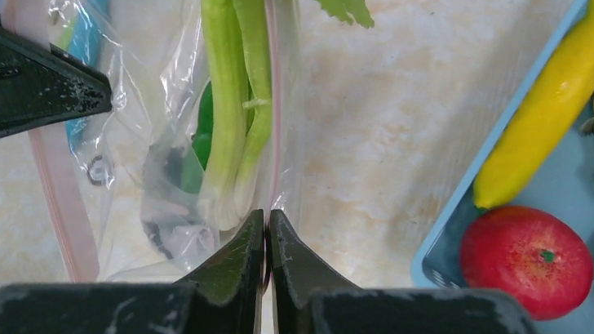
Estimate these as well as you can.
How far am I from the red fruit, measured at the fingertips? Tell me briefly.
It measures 17.8cm.
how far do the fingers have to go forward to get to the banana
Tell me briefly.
12.3cm forward.
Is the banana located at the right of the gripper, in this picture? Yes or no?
Yes.
